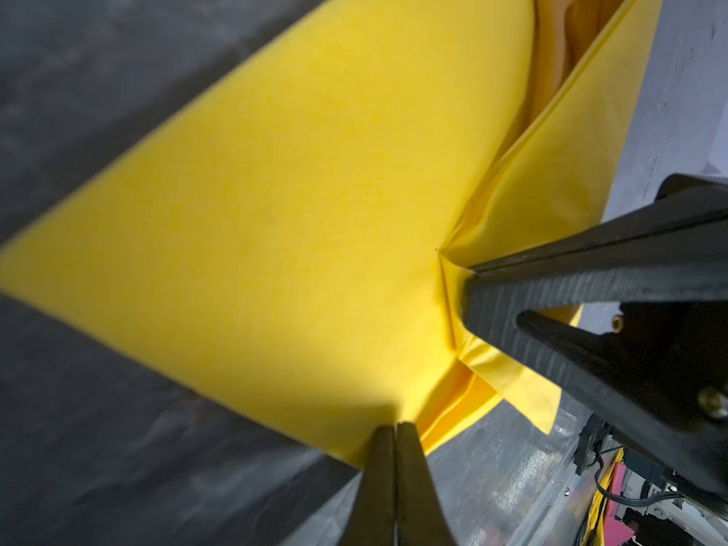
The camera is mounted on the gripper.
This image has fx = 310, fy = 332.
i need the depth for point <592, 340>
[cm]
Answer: 9.5 centimetres
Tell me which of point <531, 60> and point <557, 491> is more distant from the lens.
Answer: Point <557, 491>
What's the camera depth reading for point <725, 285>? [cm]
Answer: 5.9 centimetres
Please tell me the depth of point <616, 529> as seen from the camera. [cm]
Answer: 62.7 centimetres
